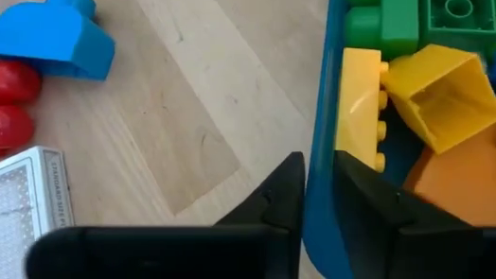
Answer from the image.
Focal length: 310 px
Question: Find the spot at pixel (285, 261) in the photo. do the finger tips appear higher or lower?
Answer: Higher

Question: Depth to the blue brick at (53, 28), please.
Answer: Roughly 187 mm

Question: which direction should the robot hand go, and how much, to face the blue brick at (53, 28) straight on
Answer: Left by 155 mm, then up by 37 mm

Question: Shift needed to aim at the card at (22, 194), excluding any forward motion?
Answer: Left by 160 mm, then down by 48 mm

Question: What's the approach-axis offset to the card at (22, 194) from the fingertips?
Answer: Roughly 47 mm

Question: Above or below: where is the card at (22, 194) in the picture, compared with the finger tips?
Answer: Below

